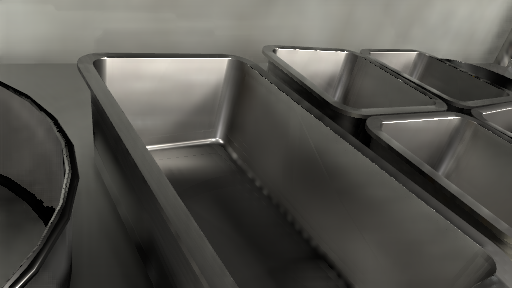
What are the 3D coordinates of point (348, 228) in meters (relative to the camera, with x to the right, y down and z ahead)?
(0.072, 0.066, 0.325)

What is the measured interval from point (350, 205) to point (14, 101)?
0.847 feet

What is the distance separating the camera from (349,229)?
0.324 metres

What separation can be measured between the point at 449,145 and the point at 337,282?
21.1cm

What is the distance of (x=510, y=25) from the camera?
119.2 centimetres

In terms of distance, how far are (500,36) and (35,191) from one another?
50.47 inches

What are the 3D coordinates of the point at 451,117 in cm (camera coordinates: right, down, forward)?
(19.8, -2.7, 42.2)

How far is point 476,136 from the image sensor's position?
42.4 cm

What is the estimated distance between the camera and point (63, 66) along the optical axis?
55.4 centimetres

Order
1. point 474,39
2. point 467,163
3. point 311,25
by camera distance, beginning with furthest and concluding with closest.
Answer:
point 474,39 > point 311,25 > point 467,163

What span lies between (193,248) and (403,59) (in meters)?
0.534

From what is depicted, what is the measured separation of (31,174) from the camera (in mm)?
318

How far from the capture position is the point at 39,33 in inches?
21.89

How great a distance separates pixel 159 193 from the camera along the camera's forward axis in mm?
220

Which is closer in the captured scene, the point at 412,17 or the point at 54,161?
the point at 54,161

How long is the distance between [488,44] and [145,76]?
1.127 meters

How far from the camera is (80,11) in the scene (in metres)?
0.568

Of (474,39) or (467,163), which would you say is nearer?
(467,163)

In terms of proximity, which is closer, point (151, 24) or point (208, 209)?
point (208, 209)

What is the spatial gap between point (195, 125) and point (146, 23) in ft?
0.866

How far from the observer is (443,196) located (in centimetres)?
30.6

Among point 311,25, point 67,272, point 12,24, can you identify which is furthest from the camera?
point 311,25

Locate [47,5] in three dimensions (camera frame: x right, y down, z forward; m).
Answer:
(-0.272, -0.181, 0.543)
